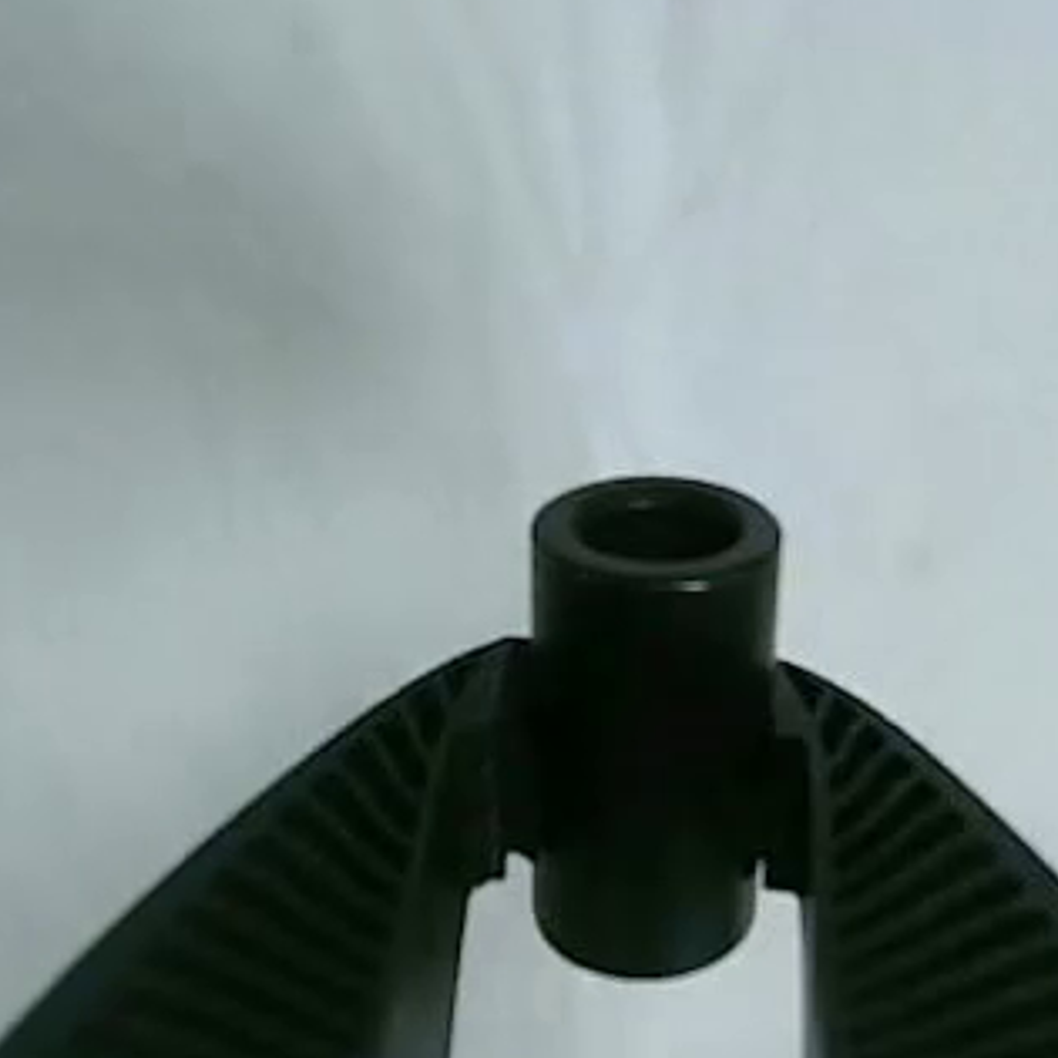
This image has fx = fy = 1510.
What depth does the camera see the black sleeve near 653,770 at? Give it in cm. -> 12.7
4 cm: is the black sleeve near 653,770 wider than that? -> No
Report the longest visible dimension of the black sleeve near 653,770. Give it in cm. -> 4.5
